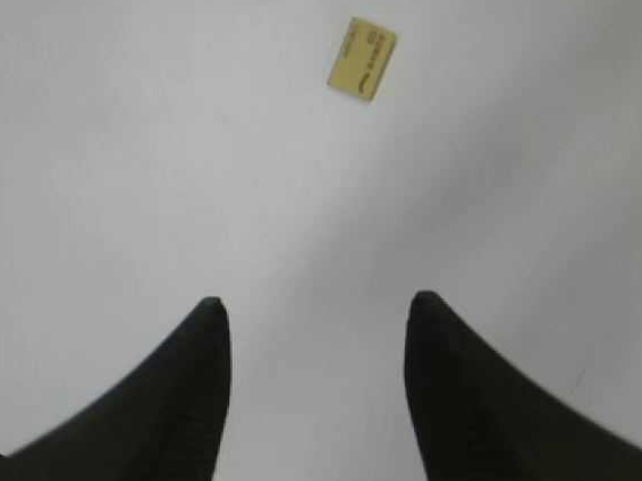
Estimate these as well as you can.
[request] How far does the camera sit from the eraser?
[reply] About 24.6 cm.
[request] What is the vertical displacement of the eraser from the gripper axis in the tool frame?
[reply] Move 3.7 cm up.
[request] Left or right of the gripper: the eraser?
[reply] The eraser? right.
